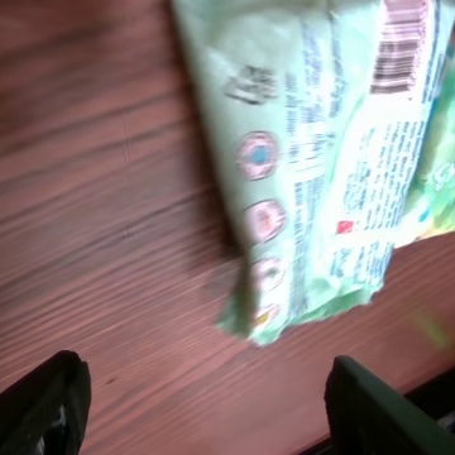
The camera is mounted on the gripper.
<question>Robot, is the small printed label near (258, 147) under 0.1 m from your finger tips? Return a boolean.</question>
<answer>true</answer>
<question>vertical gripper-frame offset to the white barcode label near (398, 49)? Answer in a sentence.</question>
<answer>In end-effector coordinates, the vertical delta from the gripper's pointing axis to the white barcode label near (398, 49) is 0.067 m up.</answer>
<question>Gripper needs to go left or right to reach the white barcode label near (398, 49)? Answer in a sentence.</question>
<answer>Horizontally, the white barcode label near (398, 49) is offset from the gripper to the right.</answer>
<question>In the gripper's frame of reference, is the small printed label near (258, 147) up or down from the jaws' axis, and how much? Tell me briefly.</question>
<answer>Move the gripper 0.044 m up.</answer>
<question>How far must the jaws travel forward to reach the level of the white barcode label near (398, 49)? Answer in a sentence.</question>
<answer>Along where the gripper points, the separation between its tips and the white barcode label near (398, 49) is 0.046 m.</answer>
